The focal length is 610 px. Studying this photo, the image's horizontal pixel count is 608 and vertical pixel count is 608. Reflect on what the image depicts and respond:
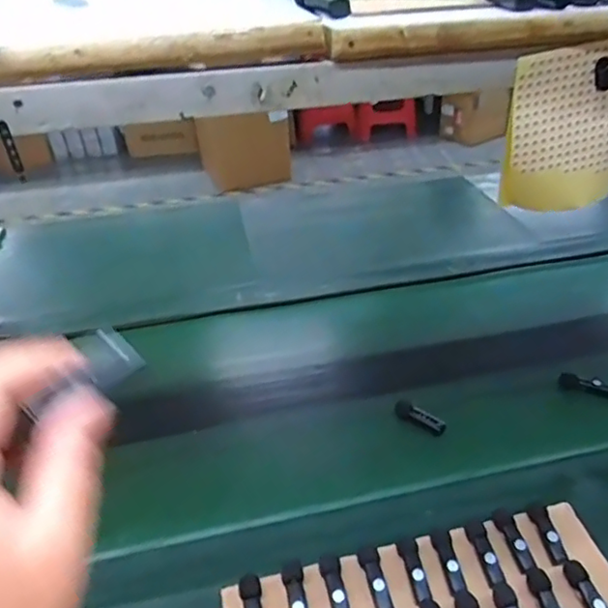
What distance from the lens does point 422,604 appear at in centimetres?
51.0

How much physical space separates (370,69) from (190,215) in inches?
41.80

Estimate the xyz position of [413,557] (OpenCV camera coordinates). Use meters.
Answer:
(0.101, 0.233, 0.544)

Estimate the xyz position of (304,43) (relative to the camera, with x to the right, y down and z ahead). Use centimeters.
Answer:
(0.1, -15.6, 36.9)

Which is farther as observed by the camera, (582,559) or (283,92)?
(582,559)

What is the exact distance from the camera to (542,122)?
435mm

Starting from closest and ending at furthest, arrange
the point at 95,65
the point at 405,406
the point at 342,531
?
the point at 95,65, the point at 342,531, the point at 405,406

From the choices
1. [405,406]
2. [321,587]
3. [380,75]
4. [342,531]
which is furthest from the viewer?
[405,406]

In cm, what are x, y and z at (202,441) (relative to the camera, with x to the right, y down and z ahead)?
(-12.9, 17.6, 77.8)

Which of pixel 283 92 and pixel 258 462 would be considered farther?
pixel 258 462

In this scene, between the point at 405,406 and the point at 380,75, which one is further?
the point at 405,406

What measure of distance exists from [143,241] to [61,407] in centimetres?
124.8

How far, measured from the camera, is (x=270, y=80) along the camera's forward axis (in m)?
0.382

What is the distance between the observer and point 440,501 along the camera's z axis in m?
0.607

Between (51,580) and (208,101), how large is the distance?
28.7 centimetres

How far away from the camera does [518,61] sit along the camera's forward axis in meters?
0.406

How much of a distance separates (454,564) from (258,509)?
0.303 metres

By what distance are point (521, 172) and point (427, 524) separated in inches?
13.73

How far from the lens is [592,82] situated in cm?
42.5

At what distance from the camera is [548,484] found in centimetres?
61.4

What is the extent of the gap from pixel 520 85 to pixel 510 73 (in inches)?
0.42

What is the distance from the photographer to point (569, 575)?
0.520 meters

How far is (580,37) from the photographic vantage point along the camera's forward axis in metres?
0.400
